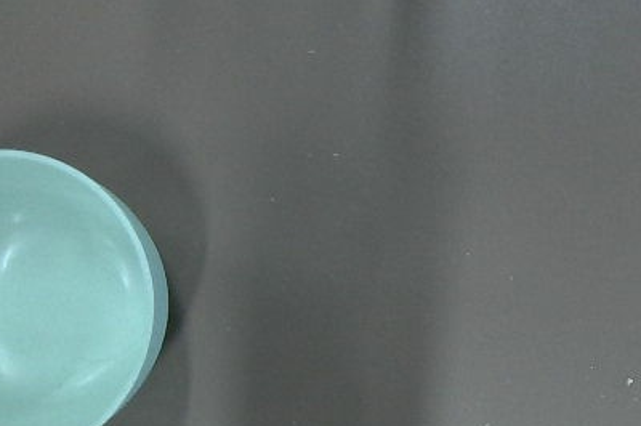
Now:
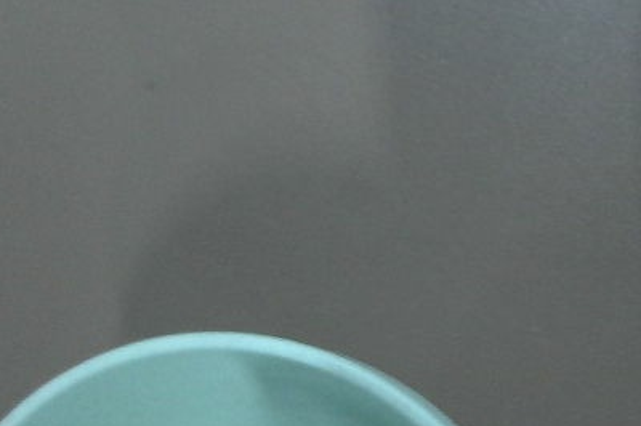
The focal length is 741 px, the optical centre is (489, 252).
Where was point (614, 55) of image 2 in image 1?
out of view
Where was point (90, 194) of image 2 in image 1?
out of view
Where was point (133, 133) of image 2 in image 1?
out of view
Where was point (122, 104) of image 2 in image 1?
out of view
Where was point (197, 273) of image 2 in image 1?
out of view
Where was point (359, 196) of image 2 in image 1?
out of view
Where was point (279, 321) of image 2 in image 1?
out of view
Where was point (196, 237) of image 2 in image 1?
out of view
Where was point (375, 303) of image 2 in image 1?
out of view
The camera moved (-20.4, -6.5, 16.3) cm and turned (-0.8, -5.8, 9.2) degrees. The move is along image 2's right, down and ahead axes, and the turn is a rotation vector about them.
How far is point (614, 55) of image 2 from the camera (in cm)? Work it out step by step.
Match in image 1: out of view, so can't triangulate
Depth ≈ 22.6 cm
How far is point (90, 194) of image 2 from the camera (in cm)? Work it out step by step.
Match in image 1: out of view, so can't triangulate
Depth ≈ 24.8 cm
